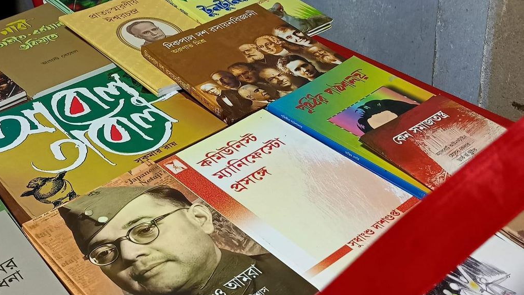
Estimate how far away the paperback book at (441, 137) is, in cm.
89.5
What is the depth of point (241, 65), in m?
1.075
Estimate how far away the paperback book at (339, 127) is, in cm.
97.9
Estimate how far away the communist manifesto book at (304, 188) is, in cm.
84.4
